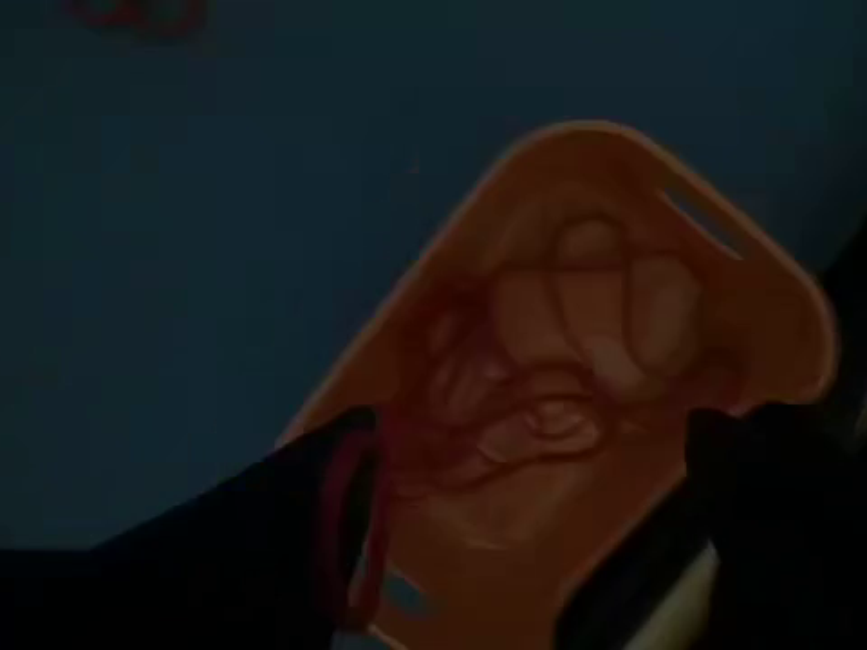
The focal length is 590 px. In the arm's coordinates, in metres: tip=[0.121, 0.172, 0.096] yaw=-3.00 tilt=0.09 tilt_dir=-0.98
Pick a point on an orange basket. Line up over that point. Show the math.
Orange basket: at (784, 316)
Spot straight below the gripper: (523, 306)
Gap right in the picture ≈ 0.070 m
Gap up in the picture ≈ 0.008 m
Picture right, in the arm's axes = (cos(yaw), sin(yaw)) = (cos(-3.00), sin(-3.00)) = (-0.990, -0.141)
Picture up, in the arm's axes = (-sin(yaw), cos(yaw)) = (0.141, -0.990)
Move = gap right × picture right + gap up × picture up = 0.070 × (-0.990, -0.141) + 0.008 × (0.141, -0.990) = (-0.068, -0.018) m
Target = tip + move = (0.121, 0.172) + (-0.068, -0.018) = (0.053, 0.154) m
Length of the move = √((-0.068)² + (-0.018)²) = 0.070 m
Lined up to begin with (within 0.02 m)? 0.070 ≥ 0.02, so no
